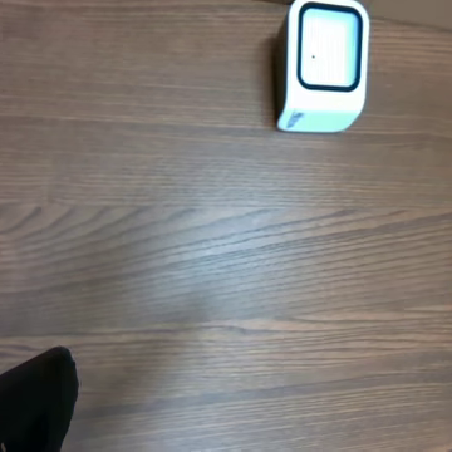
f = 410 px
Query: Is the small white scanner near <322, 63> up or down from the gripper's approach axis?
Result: up
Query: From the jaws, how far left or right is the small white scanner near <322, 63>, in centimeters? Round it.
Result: right: 4
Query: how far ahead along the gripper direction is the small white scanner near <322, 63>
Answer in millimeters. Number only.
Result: 382
